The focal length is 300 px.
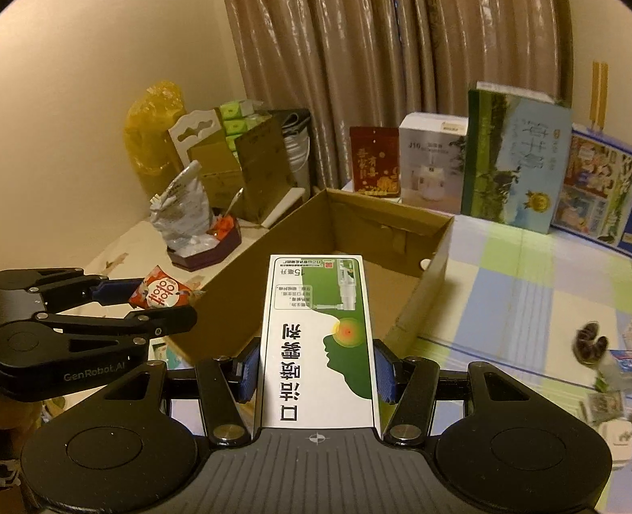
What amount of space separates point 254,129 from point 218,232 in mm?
464

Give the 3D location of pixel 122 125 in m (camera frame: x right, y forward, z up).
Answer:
(-1.015, 1.246, 0.705)

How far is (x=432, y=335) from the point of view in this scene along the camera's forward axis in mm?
392

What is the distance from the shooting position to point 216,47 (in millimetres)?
1565

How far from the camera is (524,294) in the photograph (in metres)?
0.408

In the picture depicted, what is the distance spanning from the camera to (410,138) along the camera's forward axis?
1.792ft

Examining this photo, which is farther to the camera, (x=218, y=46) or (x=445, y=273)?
(x=218, y=46)

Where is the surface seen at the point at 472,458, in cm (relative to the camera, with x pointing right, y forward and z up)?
(3.0, 4.3, -3.8)

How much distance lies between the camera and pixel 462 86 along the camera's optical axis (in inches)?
44.79

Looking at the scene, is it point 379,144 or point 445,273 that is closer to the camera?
point 445,273

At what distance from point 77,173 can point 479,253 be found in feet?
5.404

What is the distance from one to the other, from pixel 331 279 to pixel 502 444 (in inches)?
4.24

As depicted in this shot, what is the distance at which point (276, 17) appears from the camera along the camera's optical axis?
1326mm

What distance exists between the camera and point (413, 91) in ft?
4.073

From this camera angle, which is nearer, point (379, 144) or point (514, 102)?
point (514, 102)

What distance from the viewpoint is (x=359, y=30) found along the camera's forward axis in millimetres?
1200

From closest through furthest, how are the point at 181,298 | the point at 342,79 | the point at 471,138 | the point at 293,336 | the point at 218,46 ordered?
the point at 293,336 → the point at 181,298 → the point at 471,138 → the point at 342,79 → the point at 218,46

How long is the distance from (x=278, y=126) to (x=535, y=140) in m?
1.187

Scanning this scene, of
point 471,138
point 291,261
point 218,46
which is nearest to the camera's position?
point 291,261

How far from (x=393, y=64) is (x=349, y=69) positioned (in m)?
0.255

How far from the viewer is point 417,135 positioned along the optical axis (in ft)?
1.756

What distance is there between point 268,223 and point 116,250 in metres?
0.817

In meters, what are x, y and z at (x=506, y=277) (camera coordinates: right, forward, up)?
(0.325, 0.443, -0.030)
